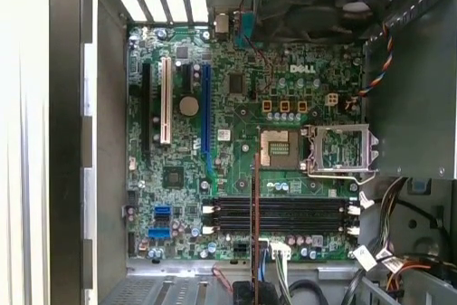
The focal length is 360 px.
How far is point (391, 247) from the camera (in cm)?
38.9
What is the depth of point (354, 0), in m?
0.237
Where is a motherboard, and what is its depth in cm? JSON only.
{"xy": [216, 98], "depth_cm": 37.1}
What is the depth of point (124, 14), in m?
0.347
